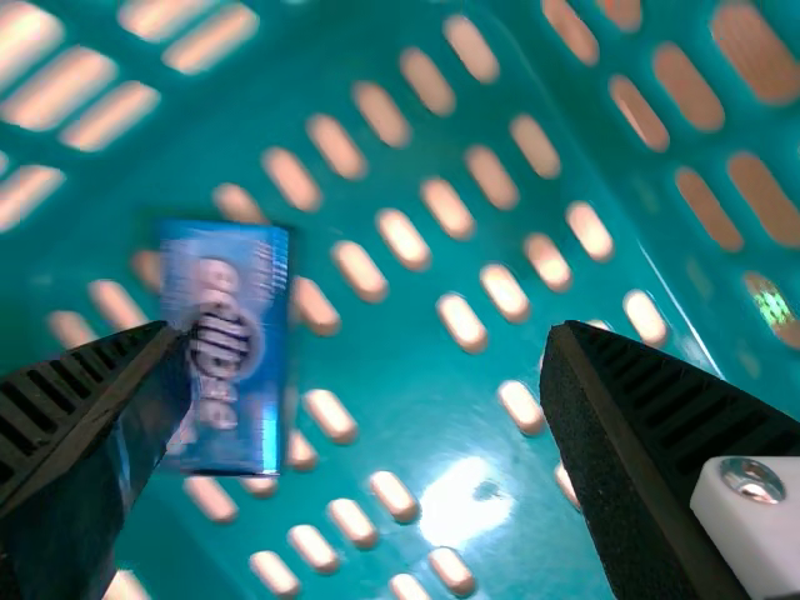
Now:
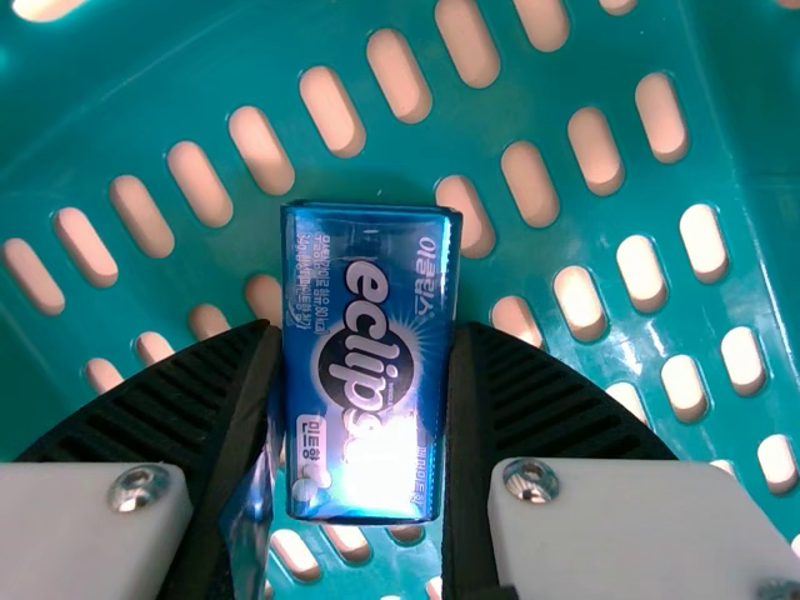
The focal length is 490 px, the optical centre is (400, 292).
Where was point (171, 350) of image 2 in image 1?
hidden
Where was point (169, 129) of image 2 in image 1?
[174, 210]
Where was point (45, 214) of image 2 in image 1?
[85, 288]
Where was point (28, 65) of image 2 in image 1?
[75, 180]
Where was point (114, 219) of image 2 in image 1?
[138, 284]
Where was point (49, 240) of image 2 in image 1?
[89, 308]
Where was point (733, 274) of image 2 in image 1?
[619, 253]
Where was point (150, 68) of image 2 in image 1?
[157, 169]
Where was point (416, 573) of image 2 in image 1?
[420, 549]
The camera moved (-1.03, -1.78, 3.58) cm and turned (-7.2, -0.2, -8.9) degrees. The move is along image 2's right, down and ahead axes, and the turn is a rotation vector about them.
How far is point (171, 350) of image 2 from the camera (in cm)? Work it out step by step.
Match in image 1: hidden, so can't triangulate
Depth ≈ 13.6 cm
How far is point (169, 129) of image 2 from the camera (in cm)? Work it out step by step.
Match in image 1: (174, 210)
Lens distortion: small
Without the rotation = (174, 210) rotated by (7.2, 0.2, 8.9) degrees = (189, 110)
Disparity in x = 189 - 169 = 20 px
Pixels from centre = 189 - 400 = -211 px
Depth = (focal length * move right - pixels from centre * move ahead) / disparity = (490 * (-1.03) - (-211) * 3.58) / 20 = (-504.7 - (-755.38)) / 20 = 250.68 / 20 = 12.5 cm
